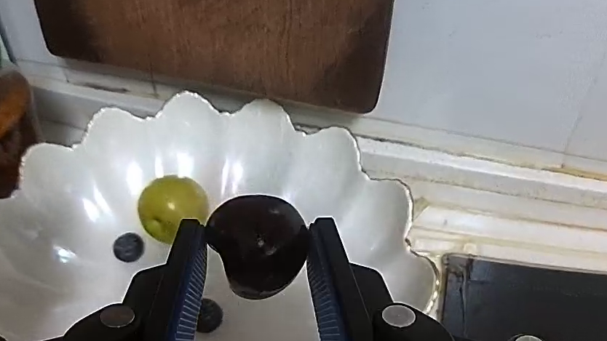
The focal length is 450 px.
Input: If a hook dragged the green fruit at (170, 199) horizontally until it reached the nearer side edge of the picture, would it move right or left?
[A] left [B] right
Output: A
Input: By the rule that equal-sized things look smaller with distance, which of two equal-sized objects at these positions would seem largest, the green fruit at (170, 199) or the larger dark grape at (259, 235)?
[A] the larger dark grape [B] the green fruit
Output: A
